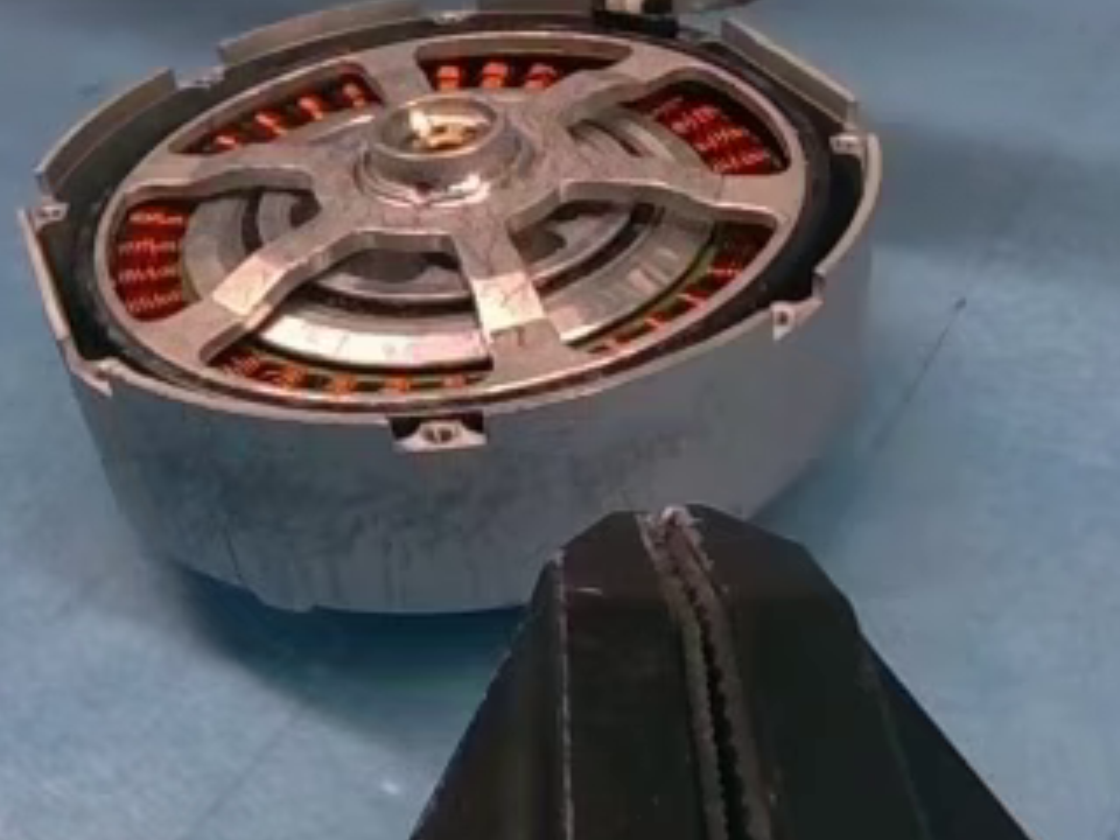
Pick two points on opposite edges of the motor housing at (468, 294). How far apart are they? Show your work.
Physical span ≈ 9.2 cm
Edge pixels: (75, 400), (880, 185)
Apparent span = √((880 − 75)² + (400 − 185)²) = 833 px
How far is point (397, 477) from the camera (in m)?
0.133
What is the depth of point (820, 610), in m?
0.081
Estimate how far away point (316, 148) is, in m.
0.177
